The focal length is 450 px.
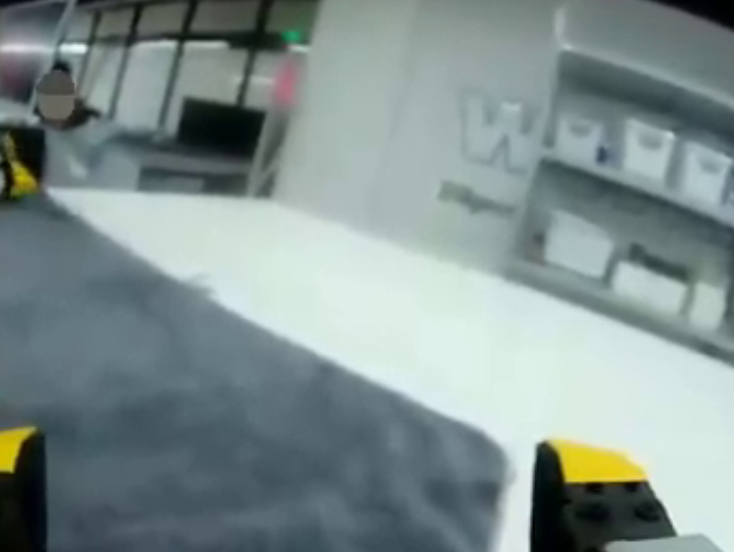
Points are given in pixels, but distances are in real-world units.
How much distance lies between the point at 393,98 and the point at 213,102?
1.833 m

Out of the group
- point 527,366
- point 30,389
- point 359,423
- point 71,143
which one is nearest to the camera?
point 30,389

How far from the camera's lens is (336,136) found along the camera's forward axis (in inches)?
115.24

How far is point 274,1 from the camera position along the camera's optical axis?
3729 mm

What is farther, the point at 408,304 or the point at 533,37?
the point at 533,37

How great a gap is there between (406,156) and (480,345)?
2.542m

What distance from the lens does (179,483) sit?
0.193 m

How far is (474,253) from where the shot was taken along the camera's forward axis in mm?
2844

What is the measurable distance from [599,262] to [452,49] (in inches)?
65.46

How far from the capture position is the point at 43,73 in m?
0.575

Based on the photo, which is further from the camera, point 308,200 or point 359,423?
point 308,200

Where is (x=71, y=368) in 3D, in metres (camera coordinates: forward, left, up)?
(0.241, 0.186, -0.064)

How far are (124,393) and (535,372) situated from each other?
0.449 metres

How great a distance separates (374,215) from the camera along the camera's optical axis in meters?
3.047

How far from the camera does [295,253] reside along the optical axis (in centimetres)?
74.8

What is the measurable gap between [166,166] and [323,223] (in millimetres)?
1693

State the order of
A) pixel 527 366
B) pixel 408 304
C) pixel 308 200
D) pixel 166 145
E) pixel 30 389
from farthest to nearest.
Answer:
1. pixel 308 200
2. pixel 166 145
3. pixel 408 304
4. pixel 527 366
5. pixel 30 389

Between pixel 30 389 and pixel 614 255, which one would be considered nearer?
pixel 30 389

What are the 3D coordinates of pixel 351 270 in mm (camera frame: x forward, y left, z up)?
(745, 26, 9)

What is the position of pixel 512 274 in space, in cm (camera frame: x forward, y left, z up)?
(230.3, -77.1, -0.5)

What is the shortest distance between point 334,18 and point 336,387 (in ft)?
10.258

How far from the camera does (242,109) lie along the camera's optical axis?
3431 millimetres

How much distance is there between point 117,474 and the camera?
179mm
